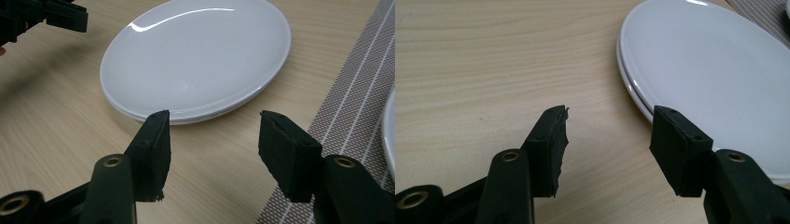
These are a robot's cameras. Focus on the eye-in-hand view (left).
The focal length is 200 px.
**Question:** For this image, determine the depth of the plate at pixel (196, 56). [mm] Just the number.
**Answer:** 231

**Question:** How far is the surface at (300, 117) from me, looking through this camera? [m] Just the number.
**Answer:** 0.166

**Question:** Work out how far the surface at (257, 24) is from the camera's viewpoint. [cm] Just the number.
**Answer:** 22.7

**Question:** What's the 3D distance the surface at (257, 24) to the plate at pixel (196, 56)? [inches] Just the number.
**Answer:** 3.1

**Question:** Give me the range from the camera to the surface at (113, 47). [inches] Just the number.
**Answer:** 9.7

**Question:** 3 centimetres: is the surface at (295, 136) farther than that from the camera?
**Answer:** yes

